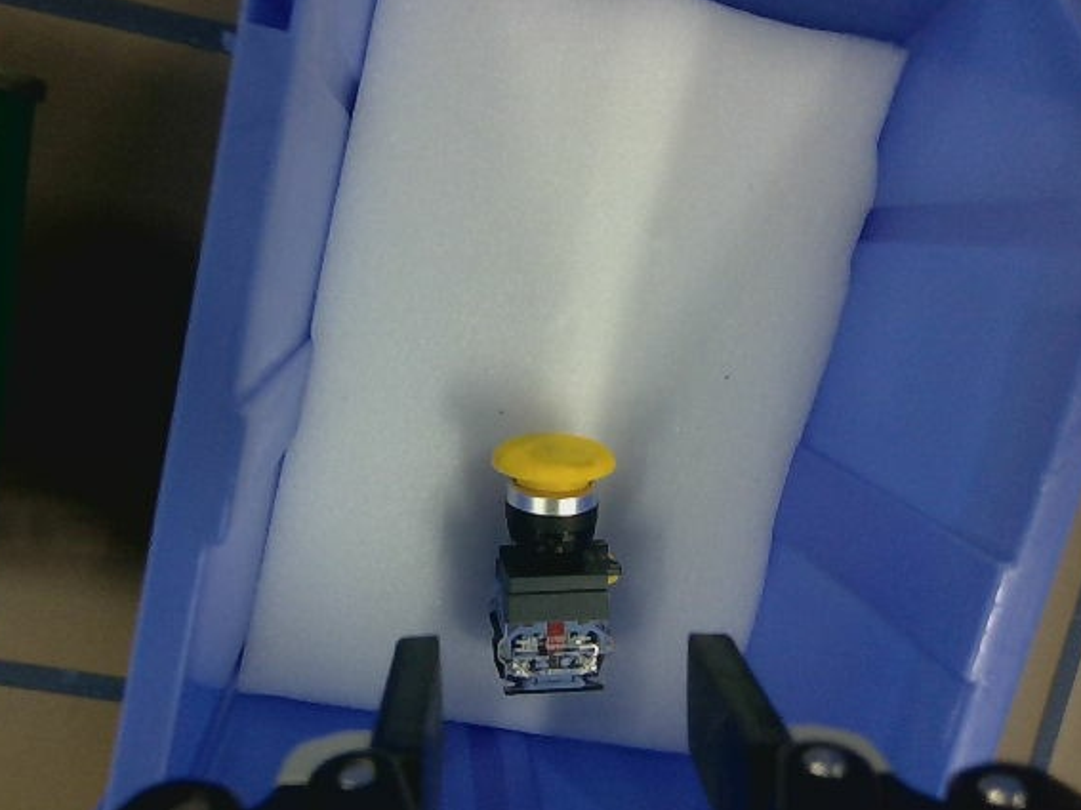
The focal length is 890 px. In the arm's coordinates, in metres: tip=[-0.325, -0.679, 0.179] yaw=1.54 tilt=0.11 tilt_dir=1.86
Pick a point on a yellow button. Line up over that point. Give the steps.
Yellow button: at (559, 465)
Where the gripper would land: (491, 502)
Offset right in the image ≈ 0.018 m
Offset up in the image ≈ 0.018 m
Image right, in the arm's axes = (cos(yaw), sin(yaw)) = (cos(1.54), sin(1.54)) = (0.031, 1.000)
Image up, in the arm's axes = (-sin(yaw), cos(yaw)) = (-1.000, 0.031)
Move = offset right * image right + offset up * image up = 0.018 * (0.031, 1.000) + 0.018 * (-1.000, 0.031) = (-0.017, 0.019) m
Target = tip + move = (-0.325, -0.679) + (-0.017, 0.019) = (-0.342, -0.660) m
Distance to move = sqrt((-0.017)^2 + 0.019^2) = 0.025 m
Lined up to begin with (within 0.02 m)? 0.025 >= 0.02, so no
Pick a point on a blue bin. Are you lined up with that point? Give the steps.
Blue bin: at (948, 446)
Where the gripper would land: (491, 502)
Offset right in the image ≈ 0.118 m
Offset up in the image ≈ 0.027 m
Image right, in the arm's axes = (cos(yaw), sin(yaw)) = (cos(1.54), sin(1.54)) = (0.031, 1.000)
Image up, in the arm's axes = (-sin(yaw), cos(yaw)) = (-1.000, 0.031)
Move = offset right * image right + offset up * image up = 0.118 * (0.031, 1.000) + 0.027 * (-1.000, 0.031) = (-0.023, 0.119) m
Target = tip + move = (-0.325, -0.679) + (-0.023, 0.119) = (-0.348, -0.560) m
Distance to move = sqrt((-0.023)^2 + 0.119^2) = 0.121 m
Lined up (within 0.02 m)? 0.121 >= 0.02, so no
